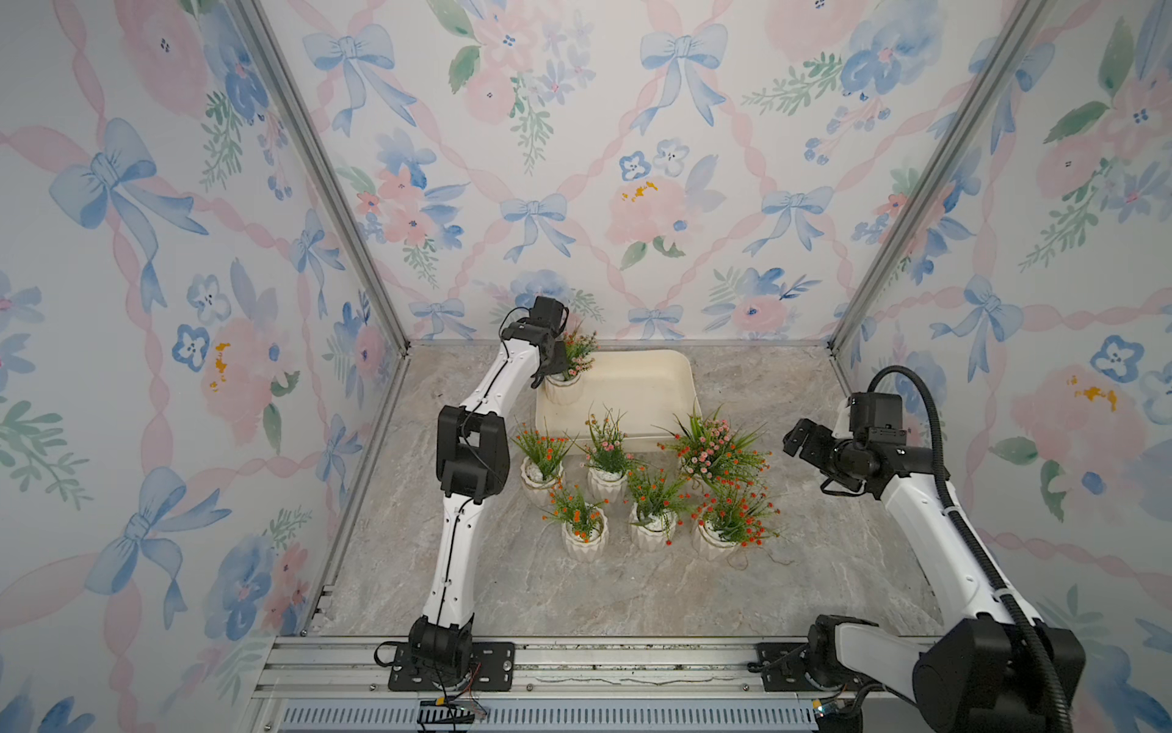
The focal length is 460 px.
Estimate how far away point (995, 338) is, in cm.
78.3
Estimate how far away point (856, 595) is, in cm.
83.6
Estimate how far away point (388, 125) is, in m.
0.848
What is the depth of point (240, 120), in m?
0.702
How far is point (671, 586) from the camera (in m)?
0.848
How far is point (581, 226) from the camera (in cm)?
101.6
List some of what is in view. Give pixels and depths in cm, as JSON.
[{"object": "pink gypsophila pot", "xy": [606, 458], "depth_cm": 88.4}, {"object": "red gypsophila pot", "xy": [734, 514], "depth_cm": 77.5}, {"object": "large pink gypsophila pot", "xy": [708, 450], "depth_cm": 85.1}]
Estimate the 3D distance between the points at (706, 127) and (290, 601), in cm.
116.0
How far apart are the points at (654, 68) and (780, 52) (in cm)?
21.1
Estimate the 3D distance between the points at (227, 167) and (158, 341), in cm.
29.7
